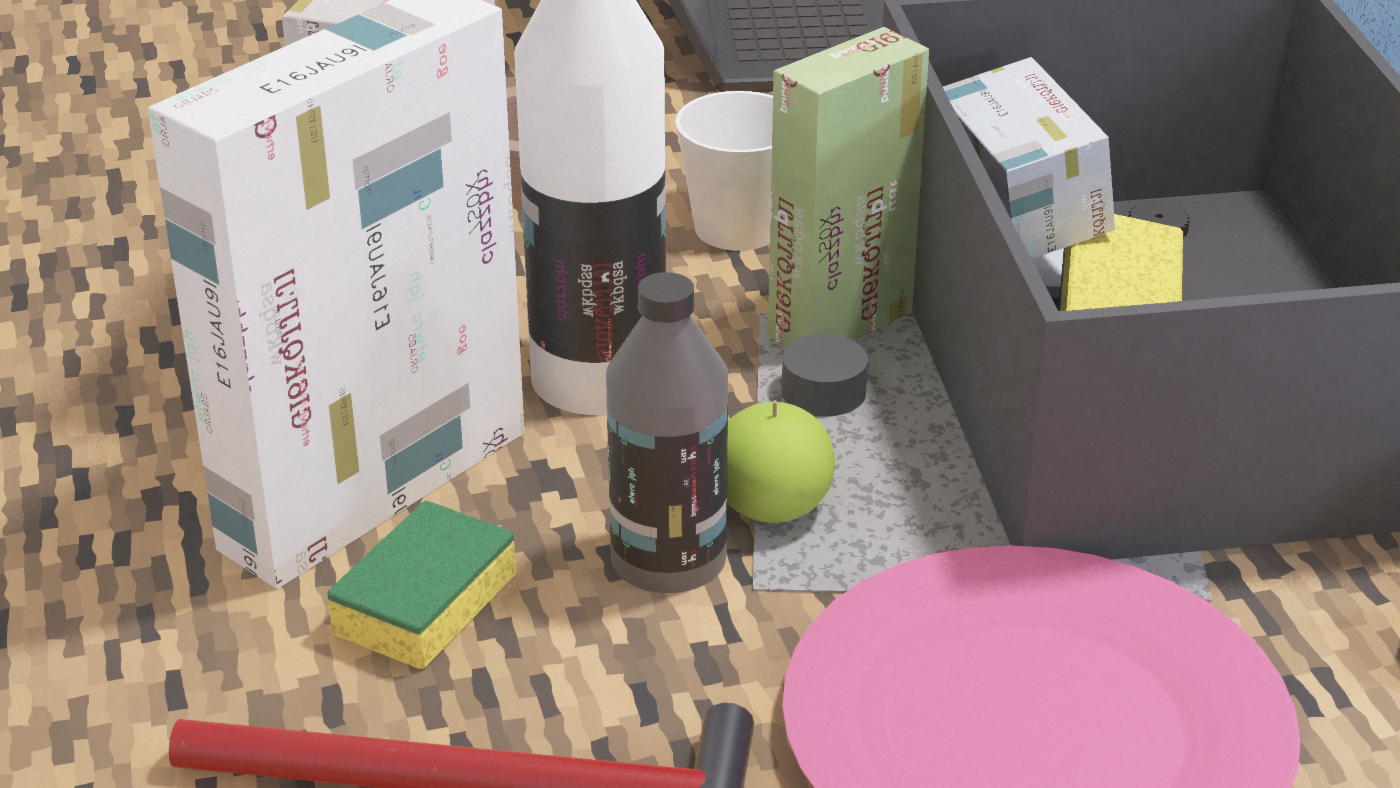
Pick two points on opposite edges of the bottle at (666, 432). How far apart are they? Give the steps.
Physical size ≈ 6.6 cm
Endpoints: (607, 432), (727, 432)
Size in the image = 727 − 607 = 120 px
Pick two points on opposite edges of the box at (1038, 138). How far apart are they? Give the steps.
Physical size ≈ 13.3 cm
Endpoints: (1002, 67), (1090, 238)
Size in the image = √((1090 − 1002)² + (238 − 67)²) = 192 px
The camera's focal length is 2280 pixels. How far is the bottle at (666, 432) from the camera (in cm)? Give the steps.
Distance = focal length × physical size ÷ size in the image = 2280 × 6.6 ÷ 120 = 125.4 cm
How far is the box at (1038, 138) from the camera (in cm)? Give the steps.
Distance = focal length × physical size ÷ size in the image = 2280 × 13.3 ÷ 192 = 157.9 cm
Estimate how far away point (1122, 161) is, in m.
1.630
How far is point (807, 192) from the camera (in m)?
1.416
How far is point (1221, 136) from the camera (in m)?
1.631
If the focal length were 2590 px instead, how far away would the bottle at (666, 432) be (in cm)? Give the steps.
Distance = focal length × physical size ÷ size in the image = 2590 × 6.6 ÷ 120 = 142.4 cm
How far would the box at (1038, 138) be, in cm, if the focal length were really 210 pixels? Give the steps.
Distance = focal length × physical size ÷ size in the image = 210 × 13.3 ÷ 192 = 14.5 cm
